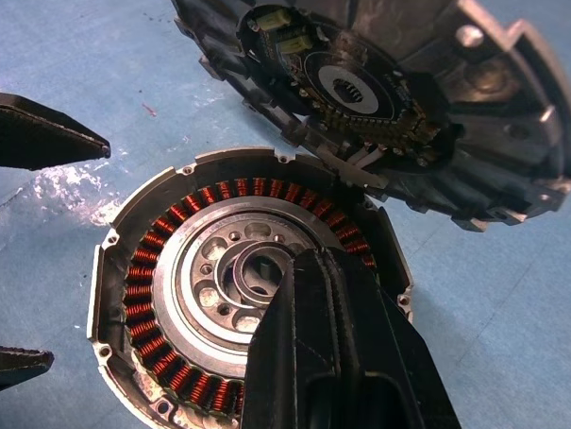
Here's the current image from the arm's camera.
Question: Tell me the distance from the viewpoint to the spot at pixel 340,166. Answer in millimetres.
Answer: About 120 millimetres

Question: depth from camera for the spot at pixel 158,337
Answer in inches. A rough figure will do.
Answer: About 4 inches

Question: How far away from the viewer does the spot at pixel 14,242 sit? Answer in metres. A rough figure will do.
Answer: About 0.15 metres

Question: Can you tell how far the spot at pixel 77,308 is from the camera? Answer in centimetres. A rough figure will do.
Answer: About 14 centimetres

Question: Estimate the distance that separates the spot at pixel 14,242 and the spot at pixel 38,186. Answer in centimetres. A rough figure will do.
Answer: About 3 centimetres

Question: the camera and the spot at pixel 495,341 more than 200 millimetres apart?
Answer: No

